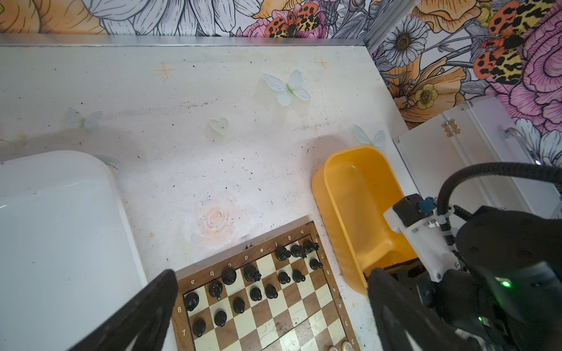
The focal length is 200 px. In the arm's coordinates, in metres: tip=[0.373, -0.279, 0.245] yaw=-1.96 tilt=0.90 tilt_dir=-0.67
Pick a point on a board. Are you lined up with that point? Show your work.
Board: pixel (303, 319)
Where the gripper would land if lowered vertically: (222, 264)
Error right in the image ~ 0.126 m
Error up in the image ~ -0.073 m
Image right, in the arm's axes = (cos(yaw), sin(yaw)) = (cos(-1.96), sin(-1.96)) = (-0.379, -0.925)
Image up, in the arm's axes = (-sin(yaw), cos(yaw)) = (0.925, -0.379)
Move = error right * image right + error up * image up = 0.126 * (-0.379, -0.925) + (-0.073) * (0.925, -0.379) = (-0.115, -0.089) m
Target = tip + move = (0.373, -0.279) + (-0.115, -0.089) = (0.258, -0.368) m
Length of the move = sqrt((-0.115)**2 + (-0.089)**2) = 0.145 m
Lined up (within 0.02 m)? 0.145 >= 0.02, so no
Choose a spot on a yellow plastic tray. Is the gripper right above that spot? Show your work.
Yellow plastic tray: pixel (356, 188)
Where the gripper would land if lowered vertically: (222, 264)
Error right in the image ~ 0.269 m
Error up in the image ~ 0.134 m
Image right, in the arm's axes = (cos(yaw), sin(yaw)) = (cos(-1.96), sin(-1.96)) = (-0.379, -0.925)
Image up, in the arm's axes = (-sin(yaw), cos(yaw)) = (0.925, -0.379)
Move = error right * image right + error up * image up = 0.269 * (-0.379, -0.925) + 0.134 * (0.925, -0.379) = (0.022, -0.300) m
Target = tip + move = (0.373, -0.279) + (0.022, -0.300) = (0.395, -0.579) m
Length of the move = sqrt(0.022**2 + (-0.300)**2) = 0.301 m
Lined up (within 0.02 m)? 0.301 >= 0.02, so no
